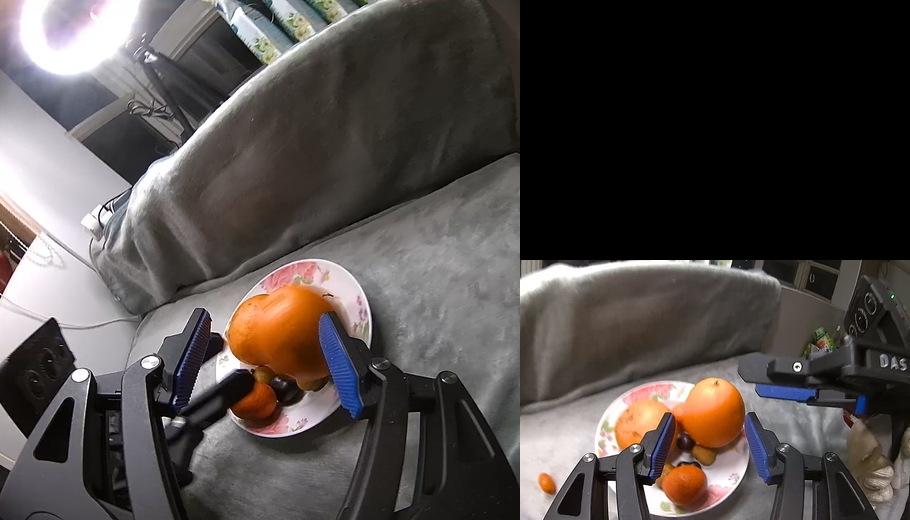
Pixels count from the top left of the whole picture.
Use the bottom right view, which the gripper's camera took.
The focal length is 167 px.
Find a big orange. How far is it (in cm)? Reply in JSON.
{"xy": [714, 412], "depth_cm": 14.7}
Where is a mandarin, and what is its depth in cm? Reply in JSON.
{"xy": [684, 485], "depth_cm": 11.1}
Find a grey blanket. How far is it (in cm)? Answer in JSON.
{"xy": [632, 315], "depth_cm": 20.8}
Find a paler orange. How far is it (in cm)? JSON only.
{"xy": [638, 423], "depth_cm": 14.1}
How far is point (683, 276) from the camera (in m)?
0.217
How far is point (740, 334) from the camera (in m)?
0.351
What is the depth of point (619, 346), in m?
0.223
